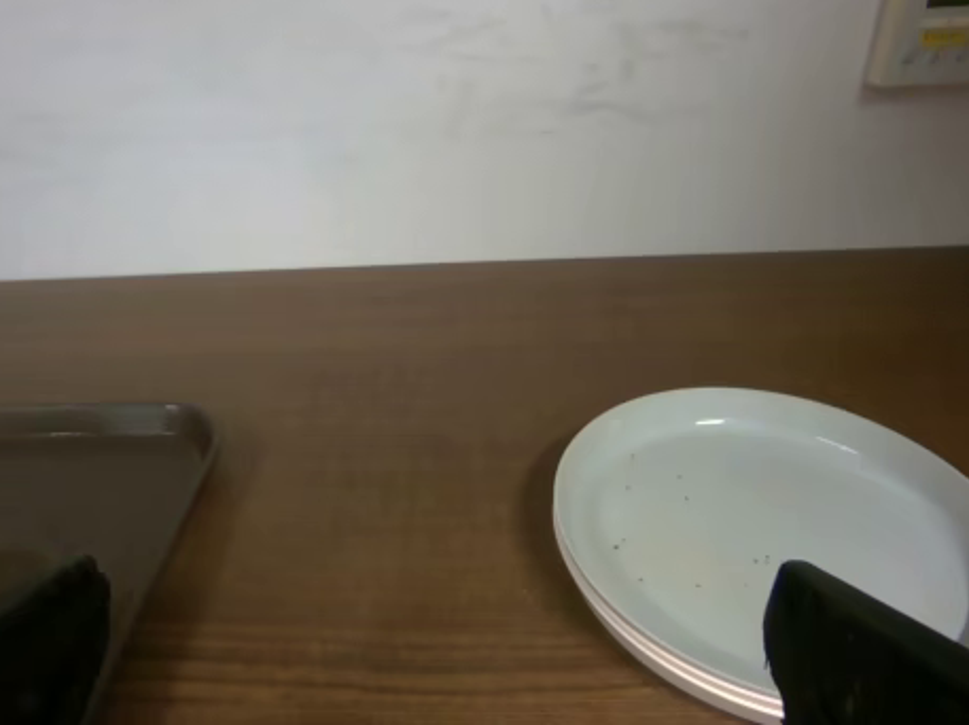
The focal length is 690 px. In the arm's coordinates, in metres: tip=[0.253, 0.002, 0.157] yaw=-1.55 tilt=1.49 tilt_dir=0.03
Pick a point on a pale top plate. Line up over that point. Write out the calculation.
Pale top plate: at (800, 535)
Going straight down, the gripper lands: below the picture
Error right in the picture ≈ 0.157 m
Error up in the picture ≈ 0.165 m
Picture right, in the arm's axes = (cos(yaw), sin(yaw)) = (cos(-1.55), sin(-1.55)) = (0.021, -1.000)
Picture up, in the arm's axes = (-sin(yaw), cos(yaw)) = (1.000, 0.021)
Move = error right × picture right + error up × picture up = 0.157 × (0.021, -1.000) + 0.165 × (1.000, 0.021) = (0.168, -0.154) m
Target = tip + move = (0.253, 0.002) + (0.168, -0.154) = (0.421, -0.152) m
Length of the move = √(0.168² + (-0.154)²) = 0.228 m
Already lined up (within 0.02 m)? 0.228 ≥ 0.02, so no
